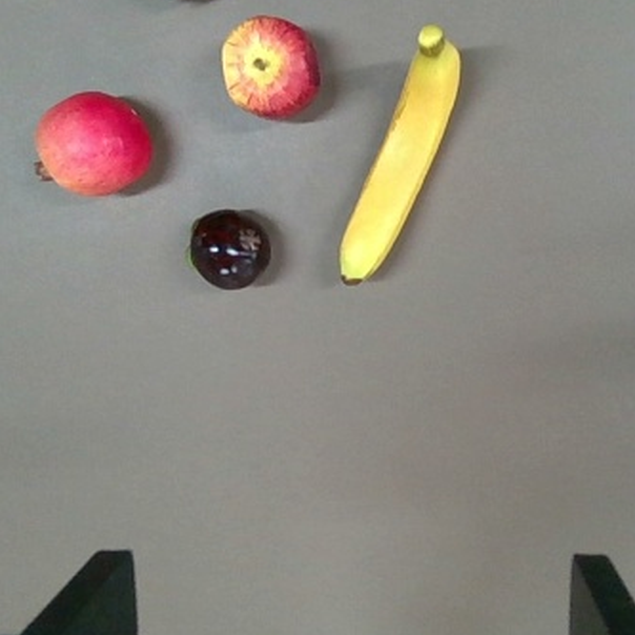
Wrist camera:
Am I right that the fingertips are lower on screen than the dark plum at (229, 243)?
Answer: Yes
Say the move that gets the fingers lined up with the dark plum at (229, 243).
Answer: 4.5 inches to the left, 3.2 inches up
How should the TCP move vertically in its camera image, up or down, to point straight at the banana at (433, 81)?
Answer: Up
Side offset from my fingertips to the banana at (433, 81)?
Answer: 1.3 inches to the right
